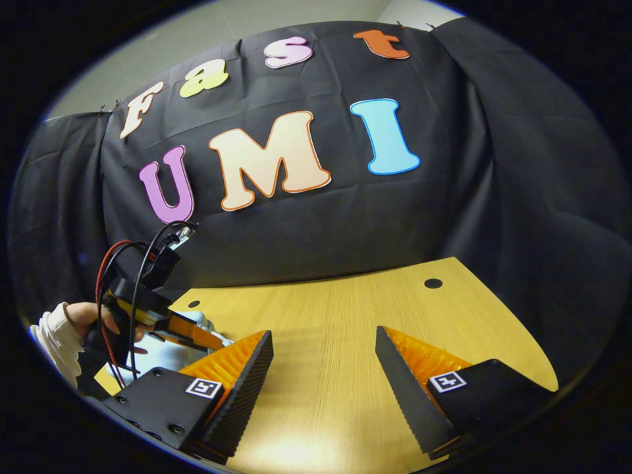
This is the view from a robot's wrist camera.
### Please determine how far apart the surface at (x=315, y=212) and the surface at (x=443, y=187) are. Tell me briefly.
approx 42.8 cm

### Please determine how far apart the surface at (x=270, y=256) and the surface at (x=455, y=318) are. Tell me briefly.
approx 58.9 cm

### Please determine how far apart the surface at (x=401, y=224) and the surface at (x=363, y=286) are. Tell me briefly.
approx 25.3 cm

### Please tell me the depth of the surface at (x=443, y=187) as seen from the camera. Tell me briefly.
Looks like 57.5 cm.

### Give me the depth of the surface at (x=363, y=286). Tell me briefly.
61.8 cm or so.

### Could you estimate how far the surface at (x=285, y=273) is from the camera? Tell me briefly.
That's 71.5 cm.

